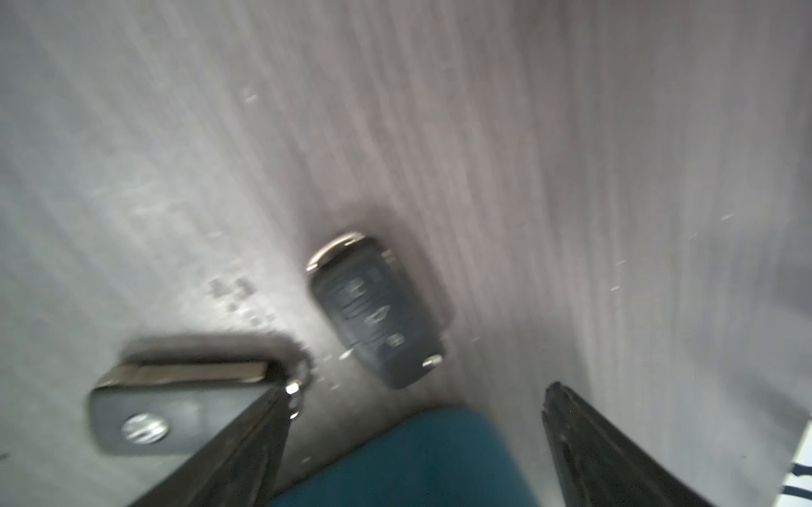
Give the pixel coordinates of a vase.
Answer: Can't see any vase.
